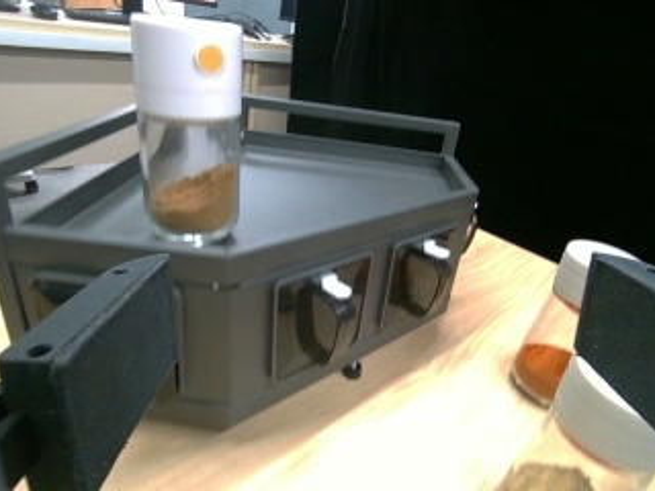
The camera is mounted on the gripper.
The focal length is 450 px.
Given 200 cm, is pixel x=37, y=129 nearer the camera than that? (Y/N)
Y.

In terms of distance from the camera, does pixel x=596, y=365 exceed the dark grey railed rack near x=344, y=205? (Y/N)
N.

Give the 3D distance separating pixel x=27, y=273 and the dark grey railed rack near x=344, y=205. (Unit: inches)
Just about 8.5 in.

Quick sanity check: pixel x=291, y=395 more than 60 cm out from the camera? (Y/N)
N.

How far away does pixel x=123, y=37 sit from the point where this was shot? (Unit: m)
1.372 m.

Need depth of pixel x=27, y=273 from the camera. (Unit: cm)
It's roughly 24.2 cm from the lens.

